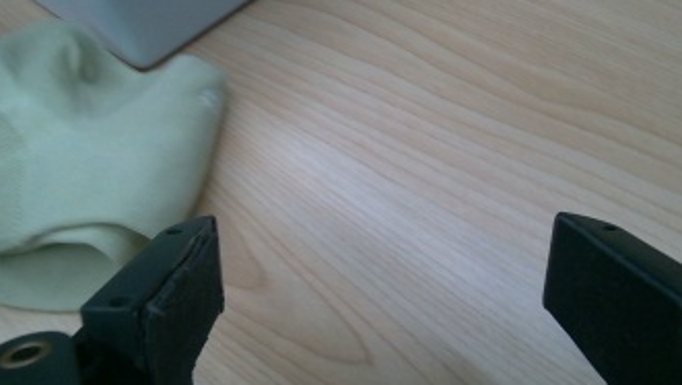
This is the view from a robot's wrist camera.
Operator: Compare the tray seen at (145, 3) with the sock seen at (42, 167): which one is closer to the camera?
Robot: The sock is closest.
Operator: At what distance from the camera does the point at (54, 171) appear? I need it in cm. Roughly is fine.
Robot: I'd say 14 centimeters.
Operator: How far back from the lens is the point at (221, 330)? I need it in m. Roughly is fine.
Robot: About 0.13 meters.
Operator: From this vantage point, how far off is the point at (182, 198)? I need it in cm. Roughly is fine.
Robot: It's 14 centimeters away.
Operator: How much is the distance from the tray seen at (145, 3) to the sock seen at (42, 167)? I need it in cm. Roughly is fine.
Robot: That's roughly 7 centimeters.
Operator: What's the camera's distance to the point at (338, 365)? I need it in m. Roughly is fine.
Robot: It's 0.12 meters away.
